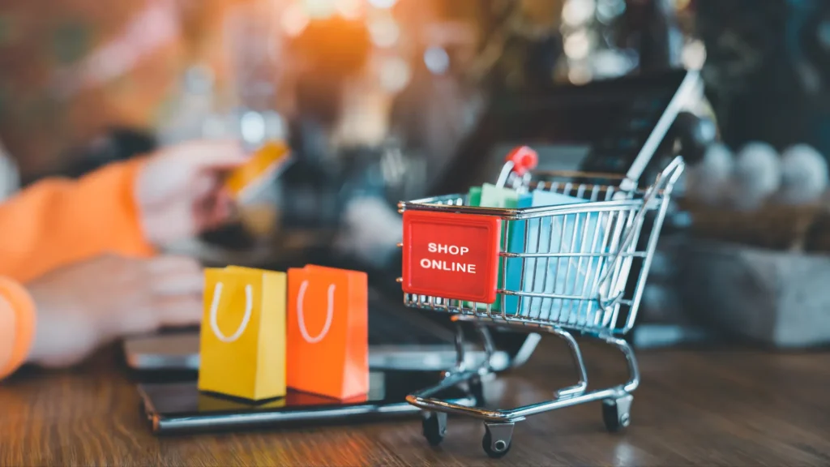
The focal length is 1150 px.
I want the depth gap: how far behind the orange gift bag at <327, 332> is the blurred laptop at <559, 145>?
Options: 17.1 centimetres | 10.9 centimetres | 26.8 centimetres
17.1 centimetres
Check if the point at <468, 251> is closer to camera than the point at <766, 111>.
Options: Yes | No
Yes
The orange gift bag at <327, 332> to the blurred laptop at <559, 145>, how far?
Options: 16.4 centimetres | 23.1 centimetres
23.1 centimetres
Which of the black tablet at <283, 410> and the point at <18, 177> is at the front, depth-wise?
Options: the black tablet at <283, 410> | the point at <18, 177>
the black tablet at <283, 410>
